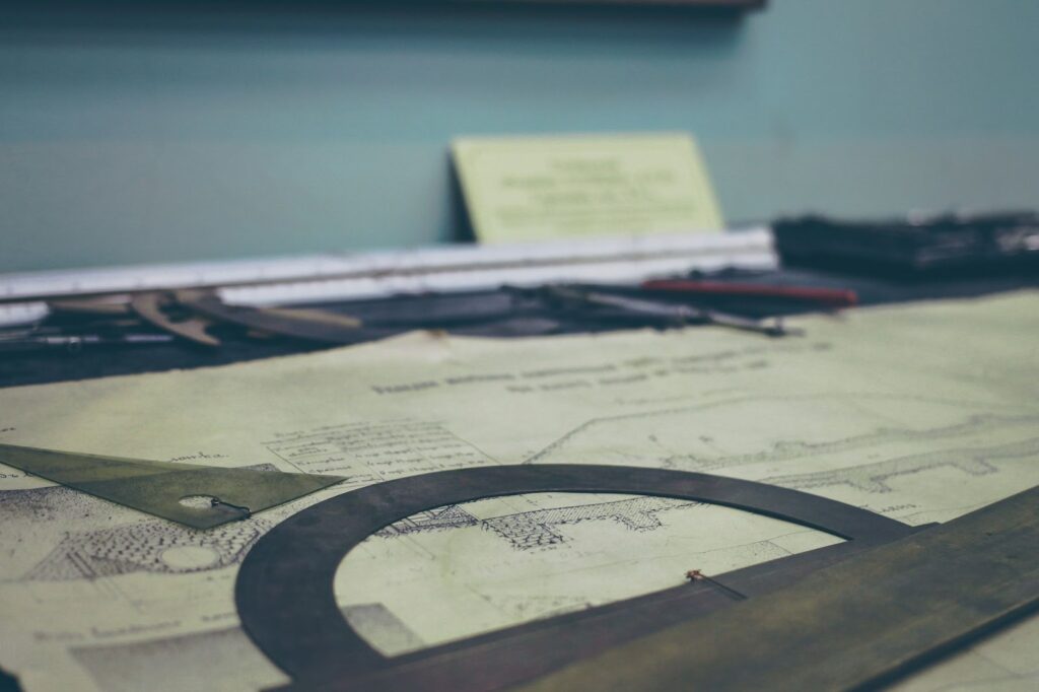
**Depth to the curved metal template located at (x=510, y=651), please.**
Approximately 45.6 centimetres.

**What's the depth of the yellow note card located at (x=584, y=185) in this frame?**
Close to 100.0 centimetres.

